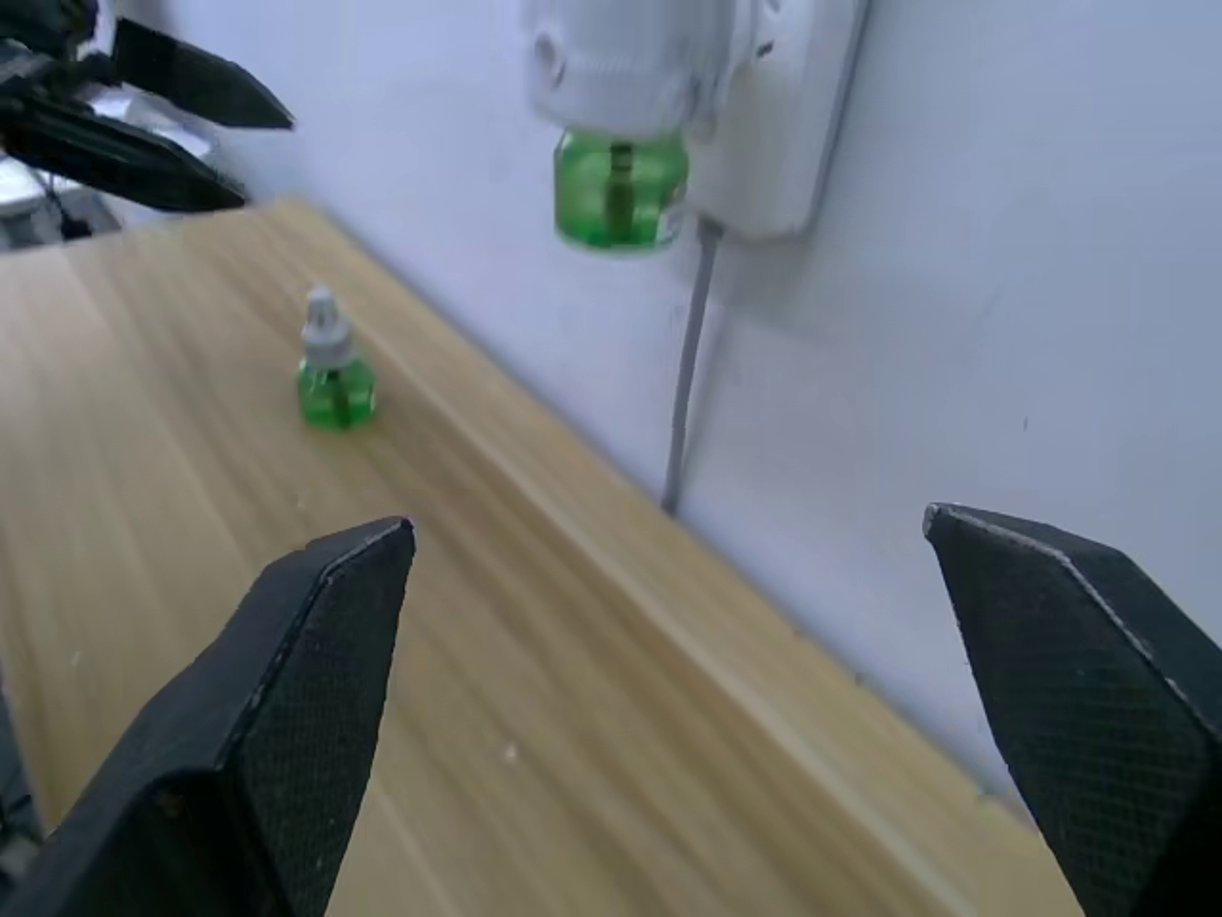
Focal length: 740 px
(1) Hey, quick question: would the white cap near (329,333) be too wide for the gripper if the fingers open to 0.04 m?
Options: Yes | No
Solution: No
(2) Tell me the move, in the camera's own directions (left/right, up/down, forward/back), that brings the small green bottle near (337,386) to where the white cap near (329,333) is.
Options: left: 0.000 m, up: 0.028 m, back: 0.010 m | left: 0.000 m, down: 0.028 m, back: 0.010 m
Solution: left: 0.000 m, up: 0.028 m, back: 0.010 m
